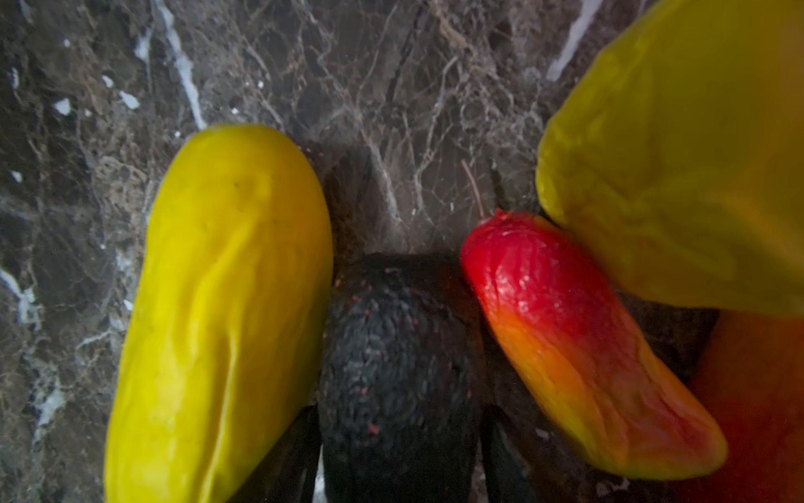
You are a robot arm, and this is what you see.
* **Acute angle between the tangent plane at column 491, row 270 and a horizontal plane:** 38°
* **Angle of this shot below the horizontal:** 84°
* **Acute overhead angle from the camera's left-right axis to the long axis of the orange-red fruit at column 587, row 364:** 53°
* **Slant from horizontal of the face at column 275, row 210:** 45°
